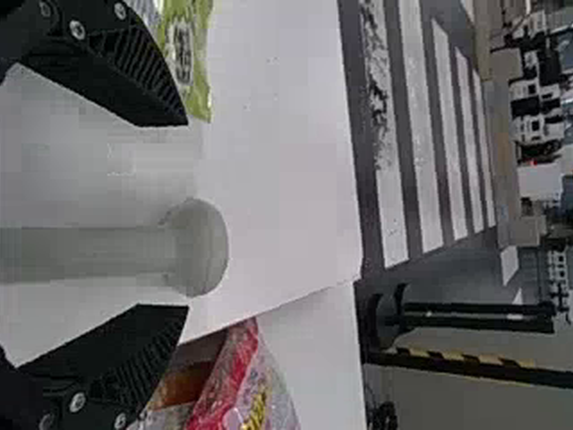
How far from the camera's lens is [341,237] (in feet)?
1.711

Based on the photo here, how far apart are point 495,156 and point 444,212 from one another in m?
3.175

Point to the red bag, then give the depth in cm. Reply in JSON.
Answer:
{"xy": [240, 386], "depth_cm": 33.0}

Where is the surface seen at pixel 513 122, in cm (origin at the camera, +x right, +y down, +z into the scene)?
(466.4, -190.7, 758.5)

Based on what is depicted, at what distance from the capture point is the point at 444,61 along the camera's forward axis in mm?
3970

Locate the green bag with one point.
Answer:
(188, 54)

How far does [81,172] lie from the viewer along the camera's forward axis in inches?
10.61

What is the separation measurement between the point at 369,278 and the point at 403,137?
1201mm

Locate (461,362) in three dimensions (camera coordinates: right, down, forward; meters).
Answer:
(0.589, 0.499, 1.262)

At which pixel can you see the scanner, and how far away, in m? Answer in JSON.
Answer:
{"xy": [201, 248], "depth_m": 0.245}

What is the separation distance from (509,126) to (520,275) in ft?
10.010

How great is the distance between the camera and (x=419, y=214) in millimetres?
2986

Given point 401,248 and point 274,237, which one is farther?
point 401,248

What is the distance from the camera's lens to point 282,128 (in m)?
0.442

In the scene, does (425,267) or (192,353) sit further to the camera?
(425,267)

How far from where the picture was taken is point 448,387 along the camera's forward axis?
2046mm

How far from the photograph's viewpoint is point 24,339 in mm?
239

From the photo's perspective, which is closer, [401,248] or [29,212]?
[29,212]

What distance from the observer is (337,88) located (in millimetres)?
549

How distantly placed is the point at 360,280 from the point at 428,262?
118.1cm
